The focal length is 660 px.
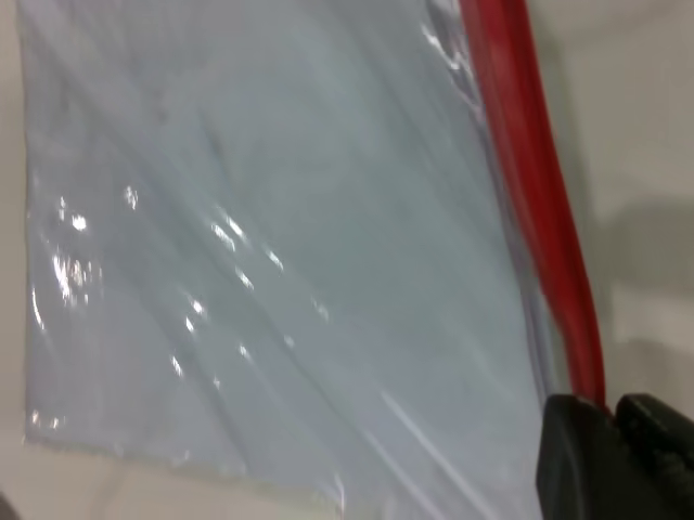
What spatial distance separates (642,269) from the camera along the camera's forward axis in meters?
0.199

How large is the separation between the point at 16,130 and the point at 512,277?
0.210m

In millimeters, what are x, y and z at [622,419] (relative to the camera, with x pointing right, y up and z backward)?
(51, -28, -120)

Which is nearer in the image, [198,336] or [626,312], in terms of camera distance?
[626,312]

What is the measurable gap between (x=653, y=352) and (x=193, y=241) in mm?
161

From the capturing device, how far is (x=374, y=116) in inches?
8.84

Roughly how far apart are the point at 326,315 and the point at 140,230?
0.273 ft

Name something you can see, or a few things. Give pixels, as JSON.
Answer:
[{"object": "red zipper", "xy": [531, 194]}]

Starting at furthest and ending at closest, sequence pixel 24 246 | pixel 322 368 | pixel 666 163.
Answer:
pixel 24 246 > pixel 322 368 > pixel 666 163

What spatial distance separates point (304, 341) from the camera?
0.236 meters

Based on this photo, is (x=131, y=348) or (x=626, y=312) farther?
(x=131, y=348)

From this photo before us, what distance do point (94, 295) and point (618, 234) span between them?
19.5 centimetres

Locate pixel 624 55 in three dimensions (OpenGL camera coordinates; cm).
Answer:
(8.5, 6.3, -19.9)

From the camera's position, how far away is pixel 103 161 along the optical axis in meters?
0.262

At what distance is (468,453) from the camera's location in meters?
0.213

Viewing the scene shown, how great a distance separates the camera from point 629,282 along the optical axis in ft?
0.655

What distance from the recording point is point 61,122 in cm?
26.9

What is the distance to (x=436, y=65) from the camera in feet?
0.710
